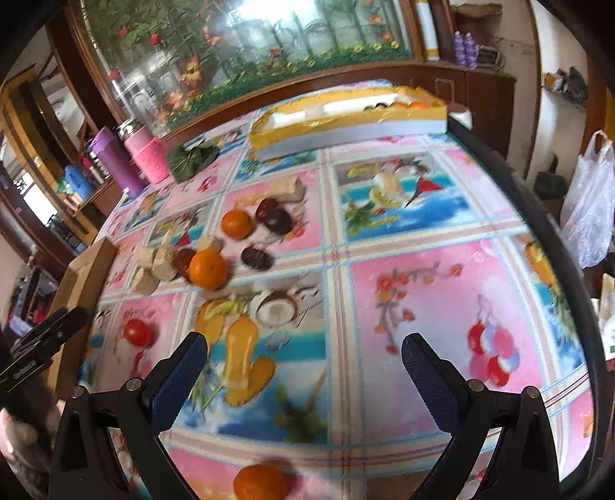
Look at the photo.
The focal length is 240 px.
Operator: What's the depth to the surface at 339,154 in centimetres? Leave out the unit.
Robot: 28.4
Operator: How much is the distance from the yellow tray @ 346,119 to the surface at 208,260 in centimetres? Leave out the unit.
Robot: 24.1
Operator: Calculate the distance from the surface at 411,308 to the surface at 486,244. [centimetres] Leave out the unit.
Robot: 9.0
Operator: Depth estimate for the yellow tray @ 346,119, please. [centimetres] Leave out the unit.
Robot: 26.2
